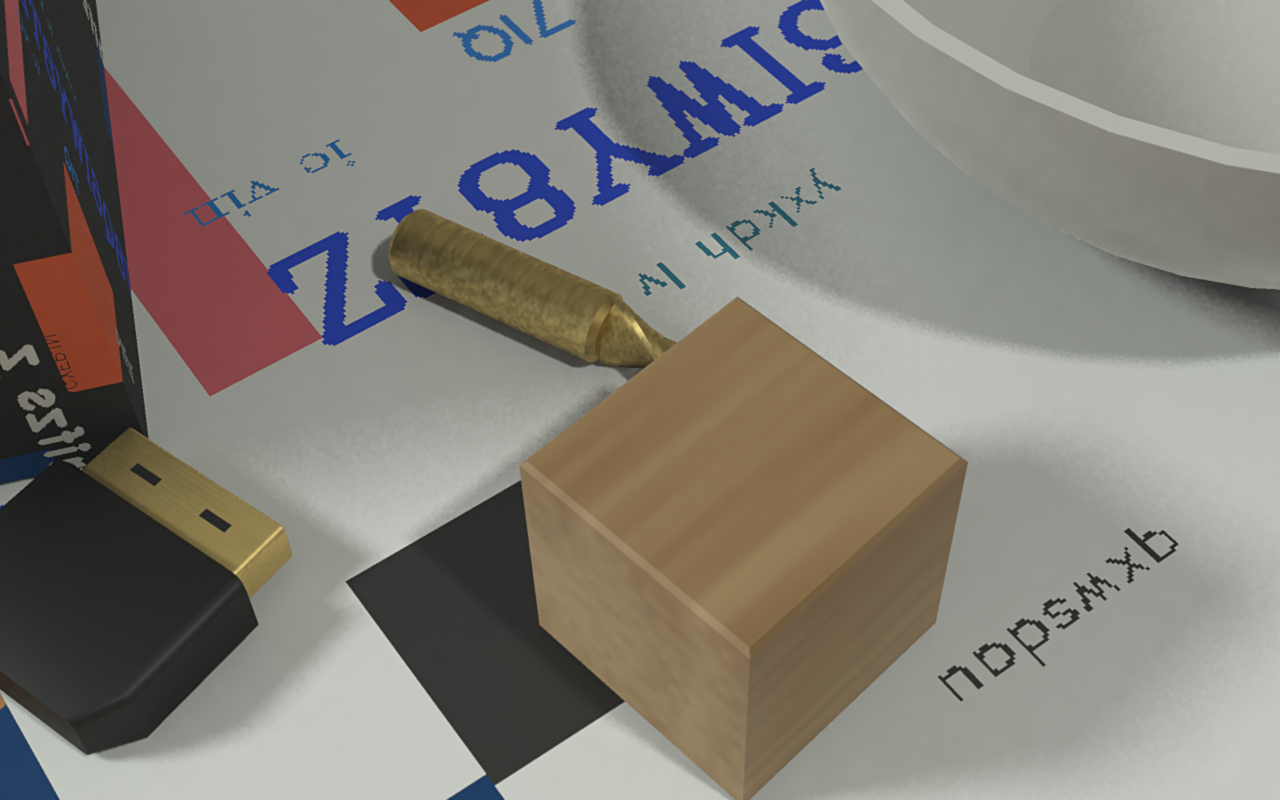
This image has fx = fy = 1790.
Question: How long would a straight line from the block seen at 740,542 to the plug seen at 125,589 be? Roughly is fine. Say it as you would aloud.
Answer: Eight centimetres

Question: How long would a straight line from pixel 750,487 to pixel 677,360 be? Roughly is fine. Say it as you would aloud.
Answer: Two centimetres

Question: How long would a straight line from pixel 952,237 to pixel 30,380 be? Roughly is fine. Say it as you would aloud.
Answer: Thirteen centimetres

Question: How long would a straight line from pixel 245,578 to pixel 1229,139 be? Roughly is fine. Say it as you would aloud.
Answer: Sixteen centimetres

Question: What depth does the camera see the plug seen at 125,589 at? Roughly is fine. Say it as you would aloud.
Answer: Twenty-two centimetres

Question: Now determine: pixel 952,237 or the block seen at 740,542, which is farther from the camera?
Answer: Pixel 952,237

